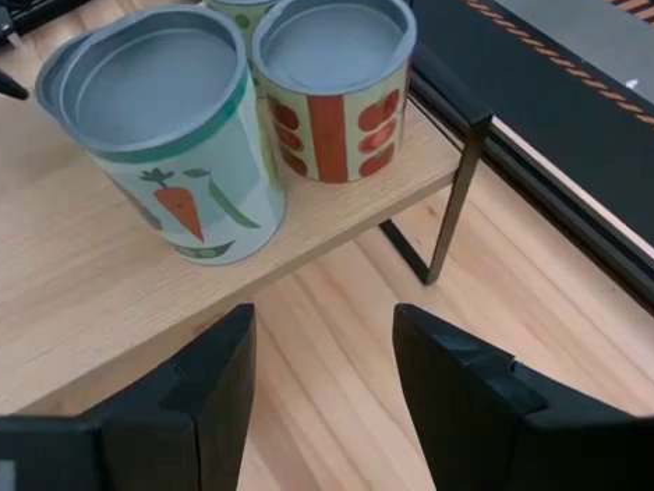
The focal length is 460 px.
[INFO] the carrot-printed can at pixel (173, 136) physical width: 5.7 cm
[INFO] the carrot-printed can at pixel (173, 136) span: 10.2 cm
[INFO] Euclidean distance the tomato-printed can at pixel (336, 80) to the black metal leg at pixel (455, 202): 10.1 cm
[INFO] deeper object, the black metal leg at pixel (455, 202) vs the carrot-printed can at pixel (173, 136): The black metal leg
